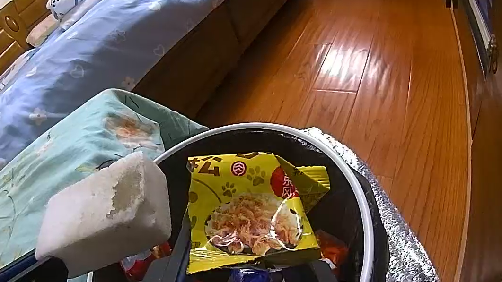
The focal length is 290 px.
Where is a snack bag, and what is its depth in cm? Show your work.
Location: (250, 203)
Opposite edges: (188, 212), (305, 213)
Apparent size = sqrt((305 - 188)^2 + (213 - 212)^2) = 117 px
True size ≈ 3.8 cm
Distance from the camera = focal length * true size / apparent size = 290 * 3.8 / 117 = 9.4 cm
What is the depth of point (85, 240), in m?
0.097
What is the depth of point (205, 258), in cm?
8.7
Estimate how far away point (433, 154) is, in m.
0.594
